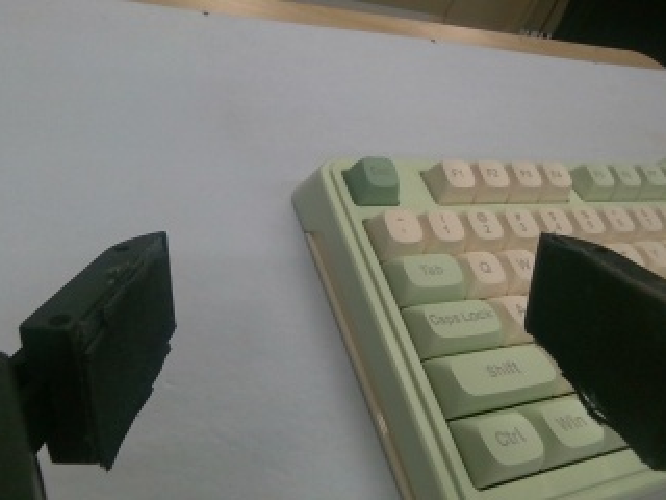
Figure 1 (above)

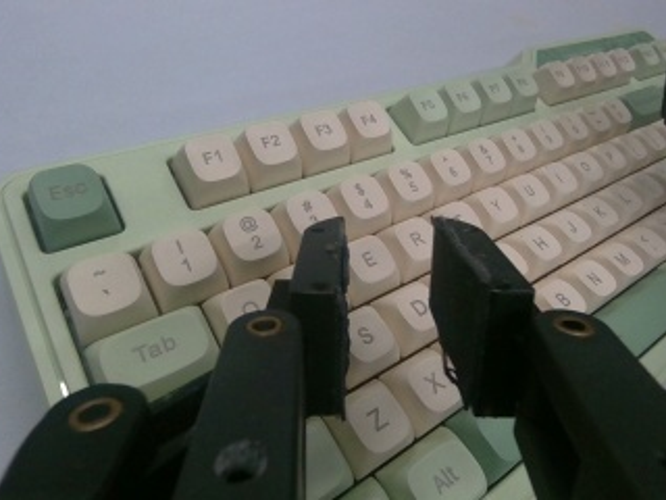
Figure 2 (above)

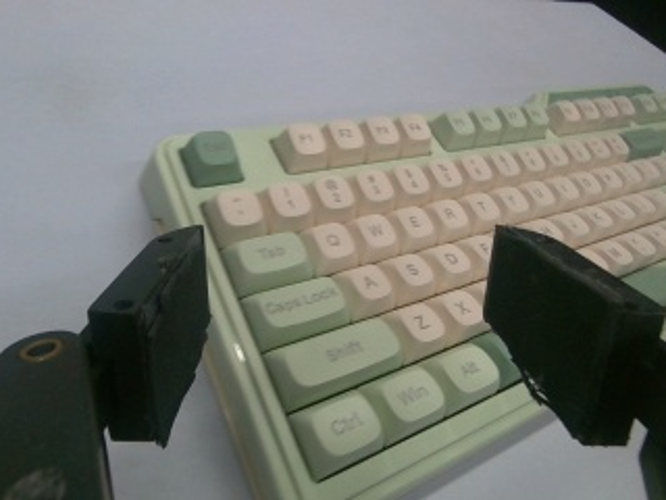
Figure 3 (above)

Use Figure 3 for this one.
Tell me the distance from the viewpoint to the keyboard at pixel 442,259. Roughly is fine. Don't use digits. Seventeen centimetres.
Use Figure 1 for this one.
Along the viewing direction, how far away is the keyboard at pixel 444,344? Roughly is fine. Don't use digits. Fourteen centimetres.
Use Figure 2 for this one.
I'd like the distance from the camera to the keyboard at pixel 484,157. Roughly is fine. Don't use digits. Sixteen centimetres.
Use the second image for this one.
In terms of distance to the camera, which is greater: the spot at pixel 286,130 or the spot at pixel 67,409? The spot at pixel 286,130.
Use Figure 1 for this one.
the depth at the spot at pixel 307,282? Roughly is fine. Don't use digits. Eighteen centimetres.
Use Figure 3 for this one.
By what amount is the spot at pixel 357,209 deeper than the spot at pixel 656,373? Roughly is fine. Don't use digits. Ten centimetres.
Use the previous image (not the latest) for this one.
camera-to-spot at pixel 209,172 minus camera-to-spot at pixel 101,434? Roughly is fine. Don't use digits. Seven centimetres.
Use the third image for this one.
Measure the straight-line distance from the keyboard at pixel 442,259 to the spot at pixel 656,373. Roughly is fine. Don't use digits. Ten centimetres.
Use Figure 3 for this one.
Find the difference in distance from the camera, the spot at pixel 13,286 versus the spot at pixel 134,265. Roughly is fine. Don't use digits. Six centimetres.
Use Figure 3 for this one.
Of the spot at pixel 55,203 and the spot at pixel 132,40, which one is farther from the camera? The spot at pixel 132,40.
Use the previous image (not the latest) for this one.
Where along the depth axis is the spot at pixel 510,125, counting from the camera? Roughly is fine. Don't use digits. Nineteen centimetres.
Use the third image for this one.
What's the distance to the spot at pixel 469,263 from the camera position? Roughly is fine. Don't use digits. Seventeen centimetres.
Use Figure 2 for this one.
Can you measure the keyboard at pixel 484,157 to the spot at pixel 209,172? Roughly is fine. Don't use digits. Ten centimetres.
